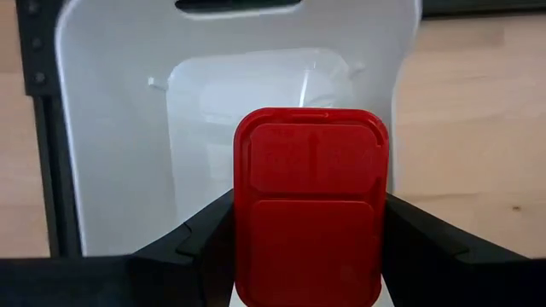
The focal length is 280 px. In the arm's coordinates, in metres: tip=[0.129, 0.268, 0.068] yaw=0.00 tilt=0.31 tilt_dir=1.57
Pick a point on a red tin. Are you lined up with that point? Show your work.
Red tin: pixel (309, 205)
Spot straight below the gripper: (300, 204)
Error right in the image ~ 0.000 m
Error up in the image ~ 0.005 m
Image right, in the arm's axes = (cos(yaw), sin(yaw)) = (cos(0.00), sin(0.00)) = (1.000, 0.000)
Image up, in the arm's axes = (-sin(yaw), cos(yaw)) = (0.000, 1.000)
Move = error right * image right + error up * image up = 0.000 * (1.000, 0.000) + 0.005 * (0.000, 1.000) = (0.000, 0.005) m
Target = tip + move = (0.129, 0.268) + (0.000, 0.005) = (0.129, 0.273) m
Distance to move = sqrt(0.000**2 + 0.005**2) = 0.005 m
Lined up (within 0.02 m)? 0.005 < 0.02, so yes
